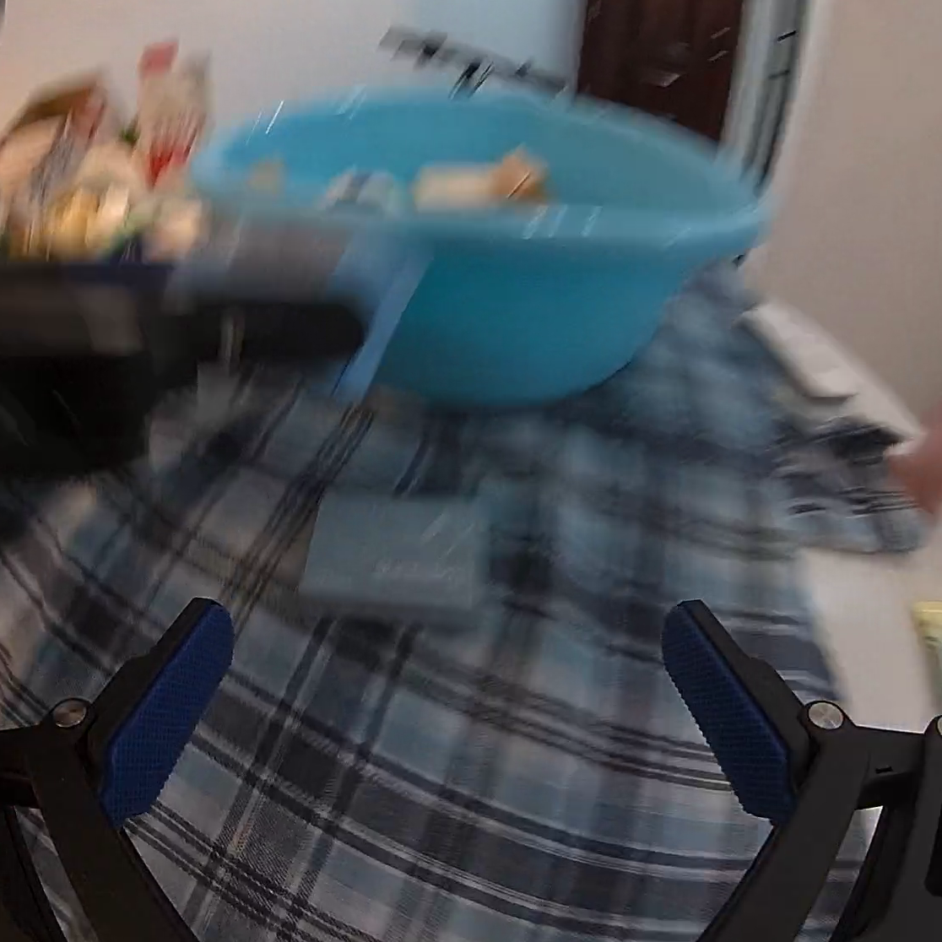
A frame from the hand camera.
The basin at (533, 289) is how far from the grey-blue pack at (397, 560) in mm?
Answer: Looks like 106mm.
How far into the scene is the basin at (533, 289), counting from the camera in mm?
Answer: Around 175mm.
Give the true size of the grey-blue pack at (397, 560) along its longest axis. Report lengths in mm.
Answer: It's 64mm long.
